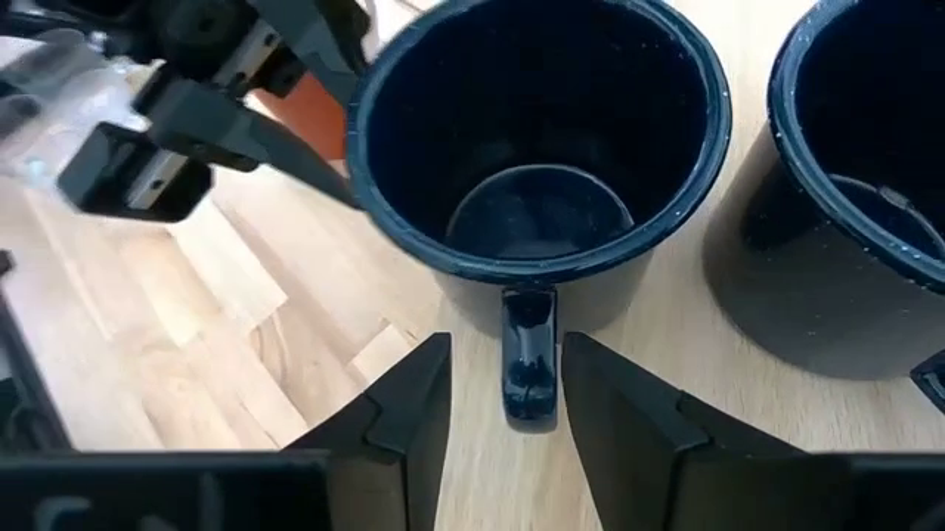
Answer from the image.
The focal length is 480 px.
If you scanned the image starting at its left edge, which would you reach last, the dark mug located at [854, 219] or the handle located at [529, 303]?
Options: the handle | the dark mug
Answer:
the dark mug
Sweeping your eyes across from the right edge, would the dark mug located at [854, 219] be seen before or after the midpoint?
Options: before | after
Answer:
before
